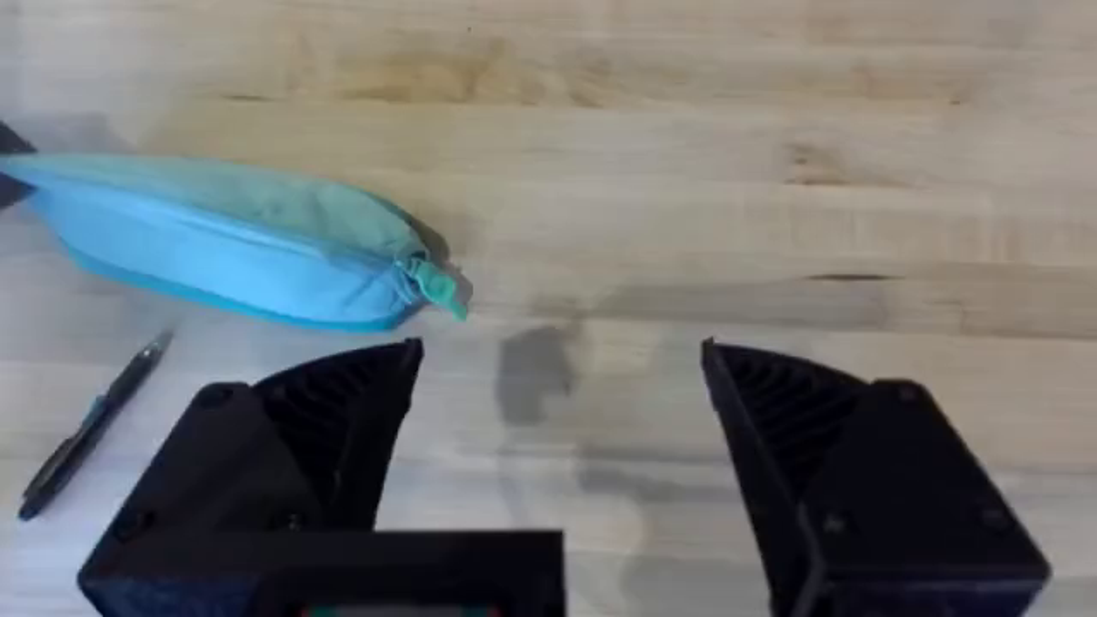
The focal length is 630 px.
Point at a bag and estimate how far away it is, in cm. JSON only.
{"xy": [225, 242], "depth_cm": 32.0}
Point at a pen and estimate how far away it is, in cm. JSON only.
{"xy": [91, 425], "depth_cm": 39.7}
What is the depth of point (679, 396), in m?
0.39
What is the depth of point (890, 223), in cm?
39.4
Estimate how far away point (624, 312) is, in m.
0.40
